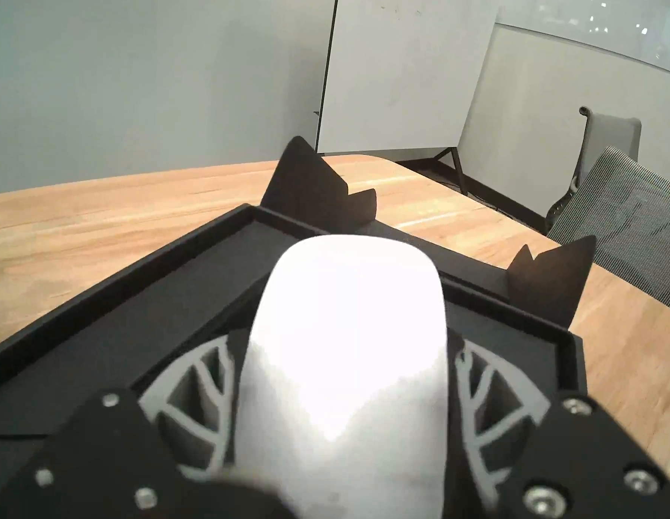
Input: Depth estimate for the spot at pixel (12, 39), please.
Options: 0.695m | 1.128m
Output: 1.128m
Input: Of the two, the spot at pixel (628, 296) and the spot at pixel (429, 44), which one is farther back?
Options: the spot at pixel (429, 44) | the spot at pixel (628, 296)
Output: the spot at pixel (429, 44)
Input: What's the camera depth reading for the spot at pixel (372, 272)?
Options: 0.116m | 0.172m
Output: 0.116m
